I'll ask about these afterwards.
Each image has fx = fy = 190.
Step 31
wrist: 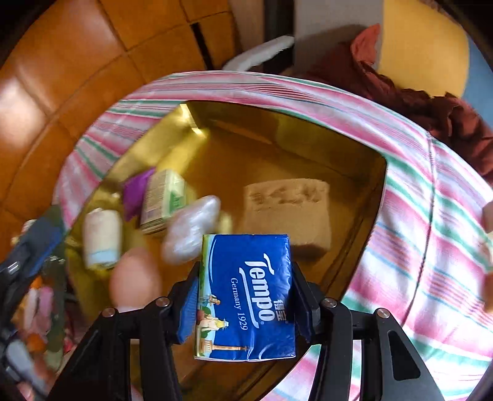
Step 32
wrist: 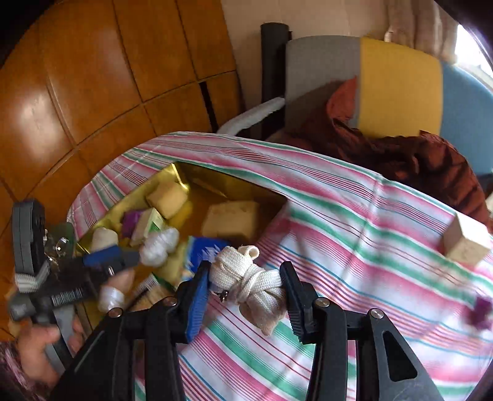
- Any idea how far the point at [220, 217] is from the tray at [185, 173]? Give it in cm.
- 18.5 centimeters
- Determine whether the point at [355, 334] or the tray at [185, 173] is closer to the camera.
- The point at [355, 334]
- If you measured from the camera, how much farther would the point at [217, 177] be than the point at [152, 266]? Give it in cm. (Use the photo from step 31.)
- 6.2 centimeters
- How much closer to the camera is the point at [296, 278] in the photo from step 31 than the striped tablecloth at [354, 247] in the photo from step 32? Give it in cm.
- 11.3 centimeters
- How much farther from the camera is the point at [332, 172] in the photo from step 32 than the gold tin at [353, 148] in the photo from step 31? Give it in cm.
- 17.2 centimeters
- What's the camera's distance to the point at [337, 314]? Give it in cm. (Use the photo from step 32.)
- 6.6 centimeters
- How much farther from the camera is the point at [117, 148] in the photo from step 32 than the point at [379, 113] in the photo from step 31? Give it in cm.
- 49.4 centimeters
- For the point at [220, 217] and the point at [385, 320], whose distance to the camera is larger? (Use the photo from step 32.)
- The point at [220, 217]
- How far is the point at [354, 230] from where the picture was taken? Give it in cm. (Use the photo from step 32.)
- 22.4 centimeters
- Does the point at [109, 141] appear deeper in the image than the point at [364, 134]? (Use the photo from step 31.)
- Yes
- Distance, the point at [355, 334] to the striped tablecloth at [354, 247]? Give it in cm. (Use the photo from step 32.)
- 17.4 centimeters
